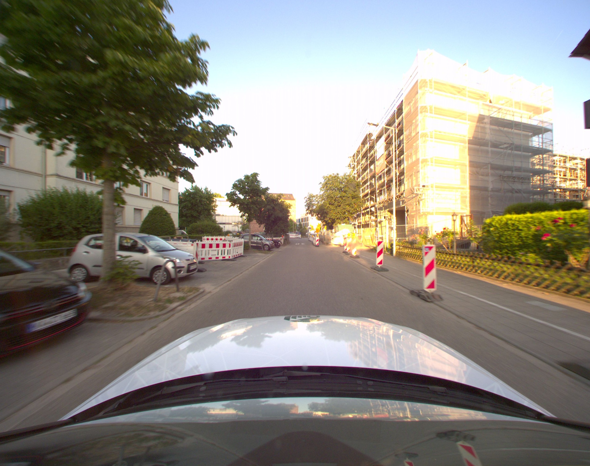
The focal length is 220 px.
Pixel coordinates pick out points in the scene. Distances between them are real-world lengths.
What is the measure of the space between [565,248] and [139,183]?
1226 cm

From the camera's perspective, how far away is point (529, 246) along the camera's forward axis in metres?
8.83

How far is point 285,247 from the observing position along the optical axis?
26574 mm

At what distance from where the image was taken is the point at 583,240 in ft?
19.5

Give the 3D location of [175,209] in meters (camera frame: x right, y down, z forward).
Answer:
(-16.00, -2.81, 28.57)

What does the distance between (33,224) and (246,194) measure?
1199 cm

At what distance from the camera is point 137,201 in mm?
22090

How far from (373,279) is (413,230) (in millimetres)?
12543

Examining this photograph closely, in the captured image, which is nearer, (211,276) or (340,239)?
(211,276)

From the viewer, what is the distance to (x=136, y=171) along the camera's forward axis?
18.4 ft

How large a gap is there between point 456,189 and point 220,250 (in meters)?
18.3

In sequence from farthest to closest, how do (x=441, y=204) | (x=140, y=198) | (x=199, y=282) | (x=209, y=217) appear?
(x=209, y=217)
(x=140, y=198)
(x=441, y=204)
(x=199, y=282)

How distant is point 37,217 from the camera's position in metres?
10.8

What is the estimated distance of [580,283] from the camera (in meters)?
4.78

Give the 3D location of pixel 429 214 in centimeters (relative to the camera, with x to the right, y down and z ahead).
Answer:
(1073, -138, 1815)

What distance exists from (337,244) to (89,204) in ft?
83.4

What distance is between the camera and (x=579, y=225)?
710 centimetres

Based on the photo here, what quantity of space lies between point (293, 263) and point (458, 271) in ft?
23.7

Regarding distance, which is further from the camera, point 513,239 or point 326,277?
point 513,239

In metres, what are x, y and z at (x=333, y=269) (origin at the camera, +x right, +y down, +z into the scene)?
(1.47, 1.60, 9.35)

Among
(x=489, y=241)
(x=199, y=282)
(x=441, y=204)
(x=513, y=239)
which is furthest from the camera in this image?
(x=441, y=204)

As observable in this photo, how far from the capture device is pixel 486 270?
733 centimetres

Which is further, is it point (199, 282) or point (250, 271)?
point (250, 271)
